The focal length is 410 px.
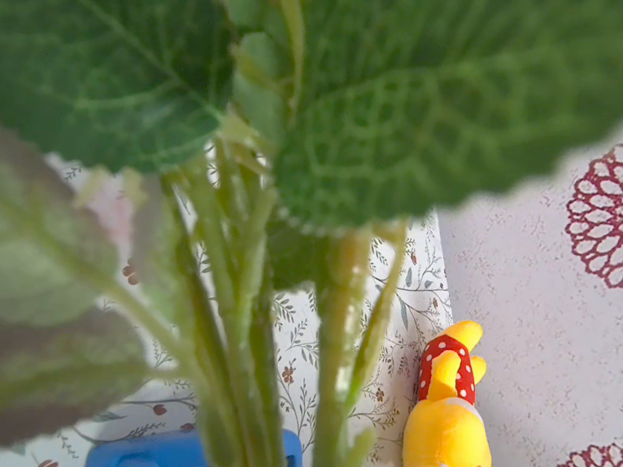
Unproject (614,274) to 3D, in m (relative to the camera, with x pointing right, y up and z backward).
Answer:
(0.409, -0.053, -0.523)

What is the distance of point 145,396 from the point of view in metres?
0.232

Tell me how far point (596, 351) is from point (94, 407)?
0.590 m

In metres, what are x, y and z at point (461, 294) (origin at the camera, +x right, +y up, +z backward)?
(0.248, -0.096, -0.655)

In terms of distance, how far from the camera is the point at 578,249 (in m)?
0.556

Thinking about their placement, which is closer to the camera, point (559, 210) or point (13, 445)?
point (13, 445)

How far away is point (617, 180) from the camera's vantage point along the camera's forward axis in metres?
0.542

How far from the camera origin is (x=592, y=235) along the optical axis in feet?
1.798

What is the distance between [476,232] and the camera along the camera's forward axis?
65.6 centimetres

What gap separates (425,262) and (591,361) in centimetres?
26.0

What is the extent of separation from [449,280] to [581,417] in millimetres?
264

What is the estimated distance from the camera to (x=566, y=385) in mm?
534

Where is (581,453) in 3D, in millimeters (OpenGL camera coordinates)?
(369, -282, -506)

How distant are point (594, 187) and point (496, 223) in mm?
138

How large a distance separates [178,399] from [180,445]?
29mm

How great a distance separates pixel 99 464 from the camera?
0.654 ft

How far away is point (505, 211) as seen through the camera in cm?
63.2

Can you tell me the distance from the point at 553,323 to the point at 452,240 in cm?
19.9

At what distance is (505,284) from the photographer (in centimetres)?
61.2
